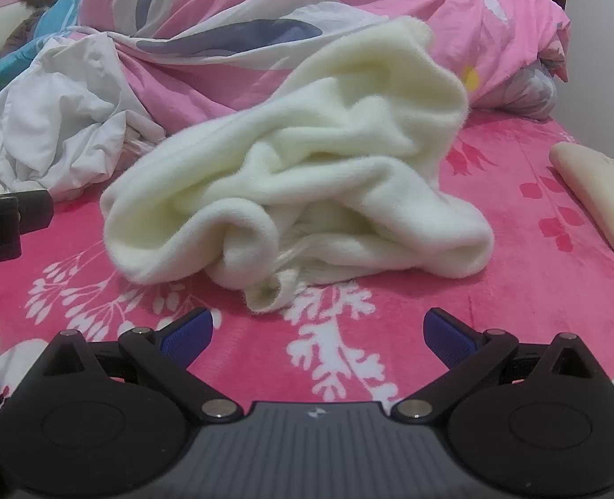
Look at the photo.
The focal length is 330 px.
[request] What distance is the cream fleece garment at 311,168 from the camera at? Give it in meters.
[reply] About 0.21 m
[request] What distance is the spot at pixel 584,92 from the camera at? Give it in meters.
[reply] About 0.98 m
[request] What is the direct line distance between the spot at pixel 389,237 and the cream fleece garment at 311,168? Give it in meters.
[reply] About 0.08 m
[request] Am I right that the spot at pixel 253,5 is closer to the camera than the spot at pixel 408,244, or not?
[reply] No
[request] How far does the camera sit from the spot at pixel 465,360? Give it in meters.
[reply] About 0.07 m
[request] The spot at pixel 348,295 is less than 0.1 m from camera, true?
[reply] No
